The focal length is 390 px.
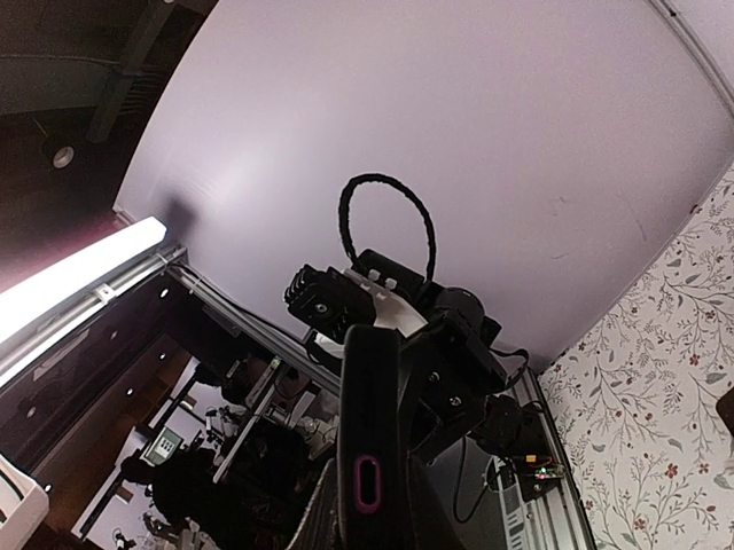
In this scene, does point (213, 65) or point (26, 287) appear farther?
point (213, 65)

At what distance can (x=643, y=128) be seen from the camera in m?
0.573

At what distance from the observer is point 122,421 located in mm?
3991

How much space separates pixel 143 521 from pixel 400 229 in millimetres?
3227

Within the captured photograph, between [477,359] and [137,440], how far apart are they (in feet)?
12.265

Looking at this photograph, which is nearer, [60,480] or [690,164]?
[690,164]

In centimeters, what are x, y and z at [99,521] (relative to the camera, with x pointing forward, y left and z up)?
(210.8, 209.7, -193.9)

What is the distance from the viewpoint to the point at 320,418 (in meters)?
1.404

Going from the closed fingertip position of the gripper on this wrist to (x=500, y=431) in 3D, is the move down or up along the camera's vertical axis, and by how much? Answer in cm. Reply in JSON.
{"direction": "down", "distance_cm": 18.6}

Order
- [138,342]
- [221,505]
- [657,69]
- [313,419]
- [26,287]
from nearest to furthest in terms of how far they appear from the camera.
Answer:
[26,287], [657,69], [313,419], [221,505], [138,342]

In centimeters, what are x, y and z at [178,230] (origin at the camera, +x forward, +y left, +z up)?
(74.4, 39.4, 8.8)

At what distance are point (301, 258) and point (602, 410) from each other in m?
0.597

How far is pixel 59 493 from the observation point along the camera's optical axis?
8.746ft

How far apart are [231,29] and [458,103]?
1.406ft

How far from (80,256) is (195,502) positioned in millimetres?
2622

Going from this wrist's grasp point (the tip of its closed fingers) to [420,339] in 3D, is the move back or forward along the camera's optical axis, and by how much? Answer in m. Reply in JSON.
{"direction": "forward", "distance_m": 0.136}

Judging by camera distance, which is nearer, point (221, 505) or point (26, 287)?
point (26, 287)

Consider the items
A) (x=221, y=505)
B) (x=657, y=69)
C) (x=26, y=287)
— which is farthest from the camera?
(x=221, y=505)

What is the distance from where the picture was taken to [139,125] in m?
2.605

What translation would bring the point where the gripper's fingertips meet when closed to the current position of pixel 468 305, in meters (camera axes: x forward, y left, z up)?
(0.232, -0.084, 0.025)

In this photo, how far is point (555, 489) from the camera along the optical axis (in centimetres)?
48.7

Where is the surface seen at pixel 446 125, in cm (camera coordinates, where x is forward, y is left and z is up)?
(62.2, -13.2, 25.0)

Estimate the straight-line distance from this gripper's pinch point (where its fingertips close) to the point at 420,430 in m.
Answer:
0.142

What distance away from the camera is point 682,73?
1.692 feet

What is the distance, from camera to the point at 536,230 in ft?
2.211

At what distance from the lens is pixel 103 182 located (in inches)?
100.79

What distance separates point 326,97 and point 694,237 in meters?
0.700
